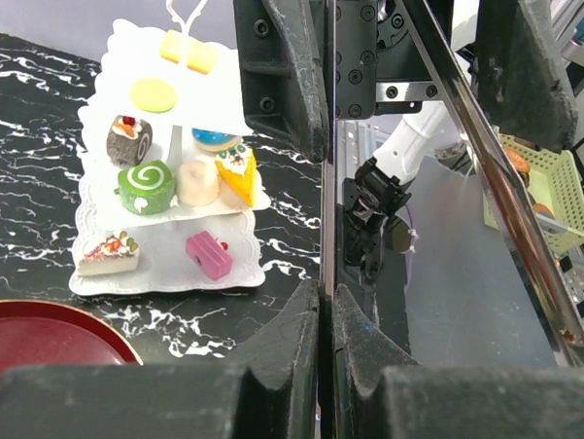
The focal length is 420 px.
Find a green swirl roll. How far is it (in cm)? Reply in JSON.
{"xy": [145, 180], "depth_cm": 46.0}
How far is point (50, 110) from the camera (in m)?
0.68
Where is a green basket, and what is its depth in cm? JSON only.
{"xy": [557, 192], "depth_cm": 98.4}
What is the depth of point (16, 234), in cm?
54.5
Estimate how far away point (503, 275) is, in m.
0.81
